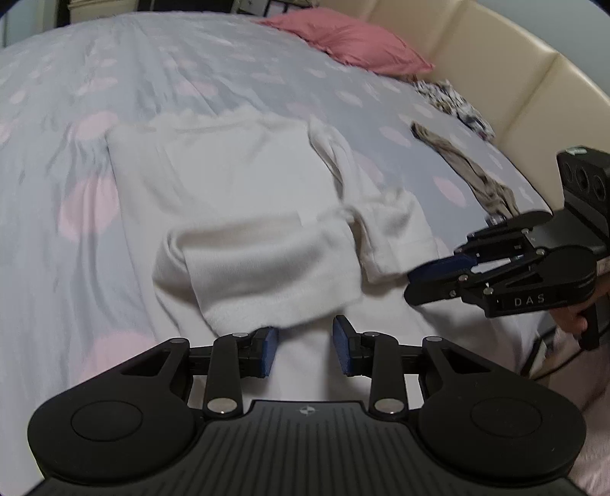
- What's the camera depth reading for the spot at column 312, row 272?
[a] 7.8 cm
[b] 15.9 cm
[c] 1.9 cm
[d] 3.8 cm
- b
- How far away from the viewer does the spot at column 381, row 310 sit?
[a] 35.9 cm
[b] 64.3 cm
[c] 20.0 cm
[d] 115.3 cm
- c
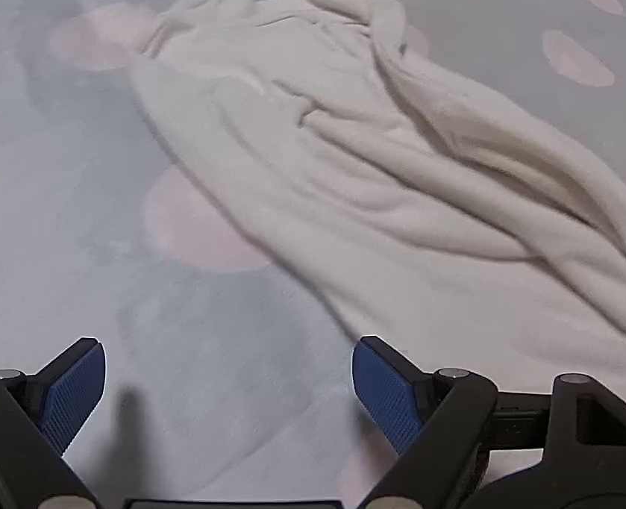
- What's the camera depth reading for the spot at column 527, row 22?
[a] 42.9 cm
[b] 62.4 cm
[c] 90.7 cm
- a
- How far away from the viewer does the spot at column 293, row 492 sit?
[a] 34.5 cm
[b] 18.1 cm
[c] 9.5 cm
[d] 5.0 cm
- b
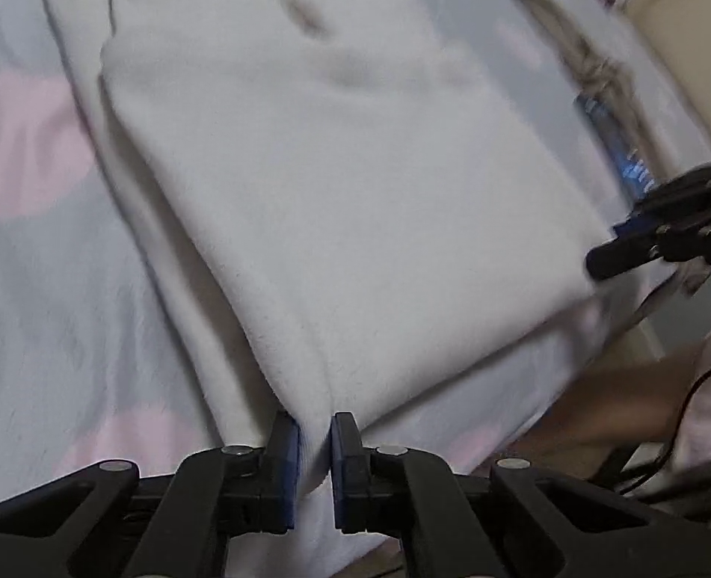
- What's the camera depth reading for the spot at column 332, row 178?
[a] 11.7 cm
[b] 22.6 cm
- b
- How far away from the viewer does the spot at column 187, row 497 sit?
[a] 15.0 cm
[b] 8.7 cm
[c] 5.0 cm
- b
